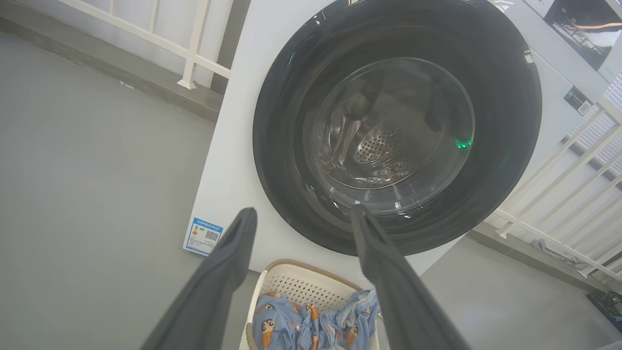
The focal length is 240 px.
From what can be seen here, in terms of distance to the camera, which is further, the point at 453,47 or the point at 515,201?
the point at 515,201

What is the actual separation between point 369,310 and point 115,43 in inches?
59.59

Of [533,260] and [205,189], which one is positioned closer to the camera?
[205,189]

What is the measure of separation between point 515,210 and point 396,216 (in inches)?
56.93

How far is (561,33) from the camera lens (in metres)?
0.341

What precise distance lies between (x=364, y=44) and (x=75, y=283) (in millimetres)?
664

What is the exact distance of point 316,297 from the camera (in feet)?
1.898

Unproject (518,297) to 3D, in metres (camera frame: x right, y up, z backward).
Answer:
(1.009, -0.620, -1.114)

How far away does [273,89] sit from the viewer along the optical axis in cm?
35.7

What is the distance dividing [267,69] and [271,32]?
0.051m

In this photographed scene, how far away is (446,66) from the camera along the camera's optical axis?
13.91 inches

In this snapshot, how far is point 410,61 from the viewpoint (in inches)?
14.23

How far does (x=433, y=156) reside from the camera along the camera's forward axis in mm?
466

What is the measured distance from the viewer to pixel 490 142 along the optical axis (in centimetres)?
39.6

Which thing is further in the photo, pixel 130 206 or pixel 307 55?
pixel 130 206

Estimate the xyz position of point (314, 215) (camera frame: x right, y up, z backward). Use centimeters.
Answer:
(0.7, -9.1, -47.7)

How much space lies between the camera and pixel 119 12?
0.974 metres
